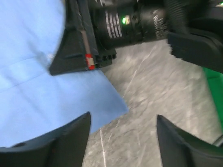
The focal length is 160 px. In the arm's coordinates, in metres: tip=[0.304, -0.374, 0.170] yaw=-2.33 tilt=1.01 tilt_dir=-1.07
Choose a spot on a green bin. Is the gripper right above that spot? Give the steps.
Green bin: pixel (221, 105)
Where the gripper would land: (89, 111)
Error right in the image: about 0.328 m
Error up in the image: about 0.015 m
Image right, in the arm's axes = (cos(yaw), sin(yaw)) = (cos(-2.33), sin(-2.33)) = (-0.688, -0.725)
Image up, in the arm's axes = (-sin(yaw), cos(yaw)) = (0.725, -0.688)
Move = error right * image right + error up * image up = 0.328 * (-0.688, -0.725) + 0.015 * (0.725, -0.688) = (-0.215, -0.248) m
New position = tip + move = (0.304, -0.374) + (-0.215, -0.248) = (0.089, -0.622) m
Distance to move = sqrt((-0.215)^2 + (-0.248)^2) = 0.328 m
Lined up (within 0.02 m)? 0.328 >= 0.02, so no
